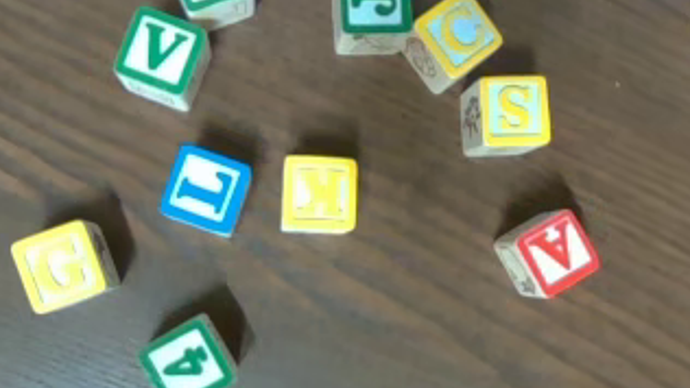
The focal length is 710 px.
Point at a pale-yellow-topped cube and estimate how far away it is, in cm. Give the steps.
Pixel: (319, 177)
Edges: (319, 158), (319, 232)
Size in the image = 232 - 158 = 74 px
True size: about 3.1 cm
Depth = focal length * true size / size in the image = 710 * 3.1 / 74 = 29.7 cm
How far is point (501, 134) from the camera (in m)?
0.302
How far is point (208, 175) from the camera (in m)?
0.288
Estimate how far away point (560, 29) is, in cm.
33.9
